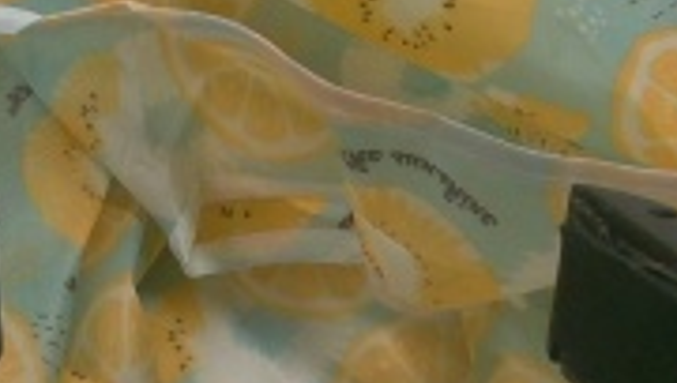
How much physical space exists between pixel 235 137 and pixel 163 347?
0.054 metres

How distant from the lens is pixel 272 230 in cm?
19.1

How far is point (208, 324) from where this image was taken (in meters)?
0.195

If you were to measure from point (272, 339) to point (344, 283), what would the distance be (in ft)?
0.071

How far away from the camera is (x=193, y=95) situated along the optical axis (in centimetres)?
17.5

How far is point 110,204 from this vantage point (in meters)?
0.188

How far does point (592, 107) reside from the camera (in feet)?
0.584

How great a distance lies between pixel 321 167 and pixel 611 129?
59mm

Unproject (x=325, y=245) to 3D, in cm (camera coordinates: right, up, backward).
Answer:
(-0.4, -1.3, -19.2)

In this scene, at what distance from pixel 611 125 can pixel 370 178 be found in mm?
50

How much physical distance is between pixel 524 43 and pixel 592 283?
92 millimetres

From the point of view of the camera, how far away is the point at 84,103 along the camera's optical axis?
0.179m

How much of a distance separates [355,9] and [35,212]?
0.086m

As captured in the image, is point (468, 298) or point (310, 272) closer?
point (468, 298)

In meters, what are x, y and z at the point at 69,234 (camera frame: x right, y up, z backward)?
(-0.062, -0.010, -0.181)

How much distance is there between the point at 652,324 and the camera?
0.086m

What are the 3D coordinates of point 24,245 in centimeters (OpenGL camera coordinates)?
(-7.3, -1.3, -18.1)

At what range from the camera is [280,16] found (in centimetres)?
18.1

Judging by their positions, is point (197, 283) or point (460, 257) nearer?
point (460, 257)

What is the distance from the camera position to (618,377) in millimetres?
91
